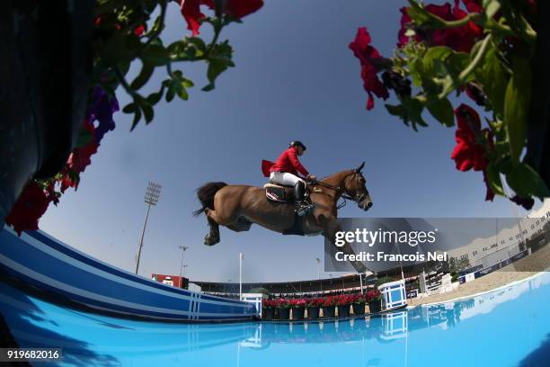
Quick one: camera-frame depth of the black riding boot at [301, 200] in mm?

4780

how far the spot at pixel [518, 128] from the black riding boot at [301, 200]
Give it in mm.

3759

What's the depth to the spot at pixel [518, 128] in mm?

1065

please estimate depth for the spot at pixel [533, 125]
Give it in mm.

1116

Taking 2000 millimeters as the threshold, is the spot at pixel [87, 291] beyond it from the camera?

yep

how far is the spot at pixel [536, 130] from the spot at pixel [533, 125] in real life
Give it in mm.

21

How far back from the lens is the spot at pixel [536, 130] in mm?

1113

